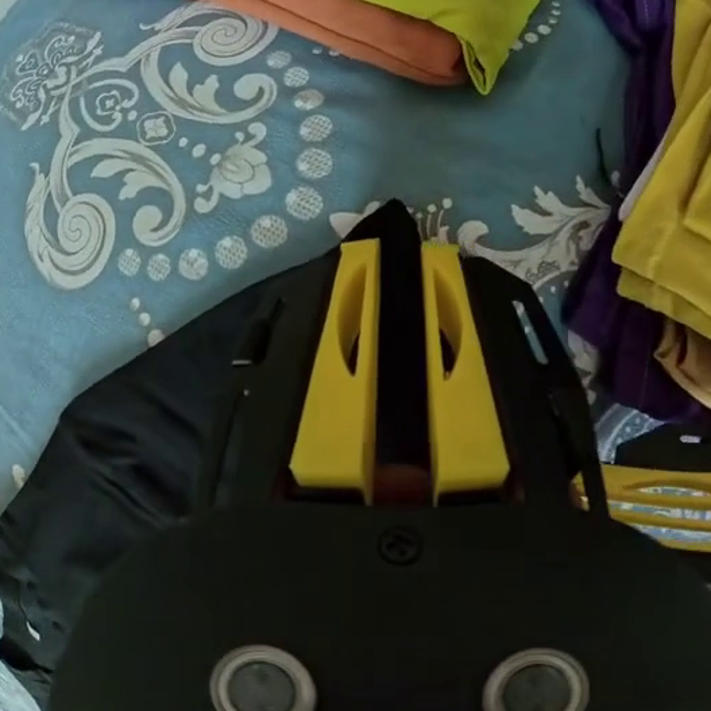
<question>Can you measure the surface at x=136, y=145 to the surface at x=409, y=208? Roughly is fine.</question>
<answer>0.19 metres</answer>
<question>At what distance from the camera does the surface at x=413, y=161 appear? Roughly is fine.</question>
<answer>0.20 metres</answer>
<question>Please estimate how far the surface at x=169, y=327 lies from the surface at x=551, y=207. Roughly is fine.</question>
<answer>0.24 metres</answer>
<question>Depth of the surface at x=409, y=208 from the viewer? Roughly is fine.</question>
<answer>0.20 metres</answer>
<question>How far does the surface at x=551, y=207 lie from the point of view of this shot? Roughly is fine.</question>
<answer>0.19 metres</answer>
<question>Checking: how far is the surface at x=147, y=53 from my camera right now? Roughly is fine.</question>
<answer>0.21 metres</answer>
